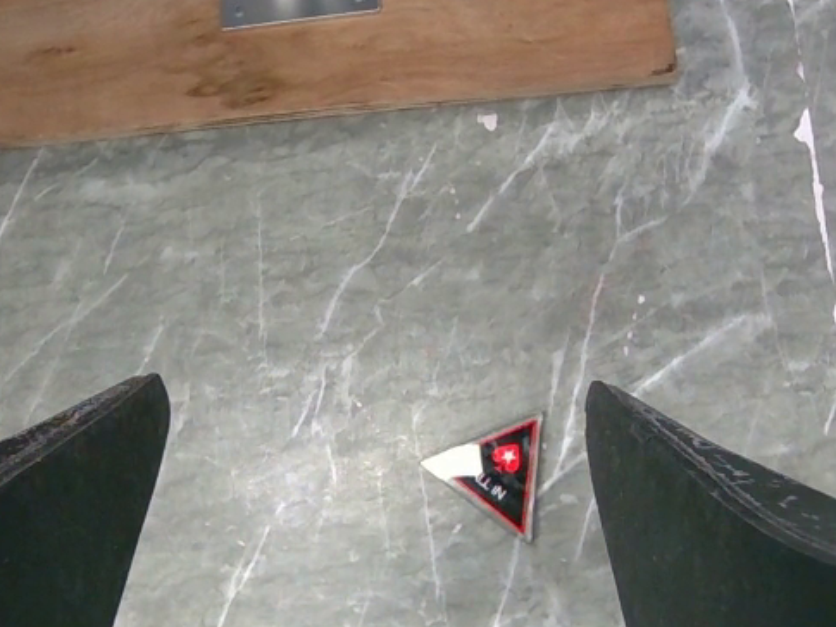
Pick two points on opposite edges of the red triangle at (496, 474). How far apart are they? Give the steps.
Actual span: about 5.8 cm
Edge pixels: (426, 468), (537, 479)
Apparent span = sqrt((537 - 426)^2 + (479 - 468)^2) = 112 px
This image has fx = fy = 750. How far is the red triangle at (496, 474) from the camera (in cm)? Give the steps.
Distance from the camera = focal length * actual span / apparent span = 750 * 5.8 / 112 = 38.8 cm
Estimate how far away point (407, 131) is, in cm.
44.4
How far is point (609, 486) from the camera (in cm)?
13.1
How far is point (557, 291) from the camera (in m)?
0.410
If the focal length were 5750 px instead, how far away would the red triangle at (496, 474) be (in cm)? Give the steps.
Distance from the camera = focal length * actual span / apparent span = 5750 * 5.8 / 112 = 297.8 cm
